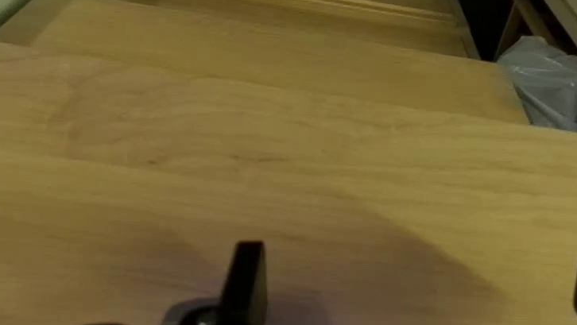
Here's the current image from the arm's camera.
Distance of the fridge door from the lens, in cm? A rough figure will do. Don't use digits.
Not in this picture
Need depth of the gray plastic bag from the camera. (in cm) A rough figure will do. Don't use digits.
Eighty-one centimetres
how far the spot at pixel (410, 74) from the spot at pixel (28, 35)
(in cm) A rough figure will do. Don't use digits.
Forty-six centimetres
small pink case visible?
No
